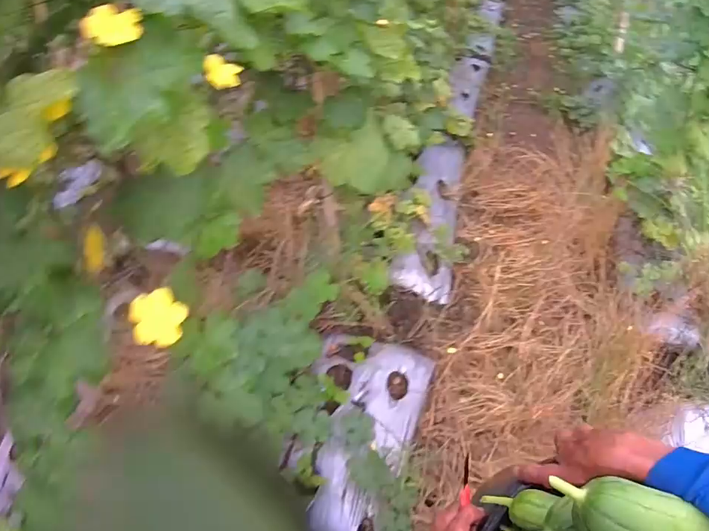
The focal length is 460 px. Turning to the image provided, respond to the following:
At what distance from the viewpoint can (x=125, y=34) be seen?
0.37 m

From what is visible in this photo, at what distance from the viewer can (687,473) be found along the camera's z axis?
291 millimetres

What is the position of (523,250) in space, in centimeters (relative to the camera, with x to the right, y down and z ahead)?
(72.9, -7.2, 189.7)

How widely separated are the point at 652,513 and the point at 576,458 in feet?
0.45

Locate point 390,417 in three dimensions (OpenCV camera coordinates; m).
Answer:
(0.109, 0.489, 1.417)

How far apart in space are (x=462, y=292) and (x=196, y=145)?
1.48m

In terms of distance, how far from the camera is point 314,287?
132.7 centimetres

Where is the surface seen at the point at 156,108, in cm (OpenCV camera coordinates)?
(-20.1, -15.7, 40.8)

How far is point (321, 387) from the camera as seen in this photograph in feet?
4.64

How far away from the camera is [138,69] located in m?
0.39

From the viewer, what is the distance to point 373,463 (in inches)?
49.47

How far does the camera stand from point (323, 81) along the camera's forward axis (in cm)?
120.1

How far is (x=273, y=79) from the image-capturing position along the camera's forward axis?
1.08 m

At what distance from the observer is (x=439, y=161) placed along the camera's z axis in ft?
7.62
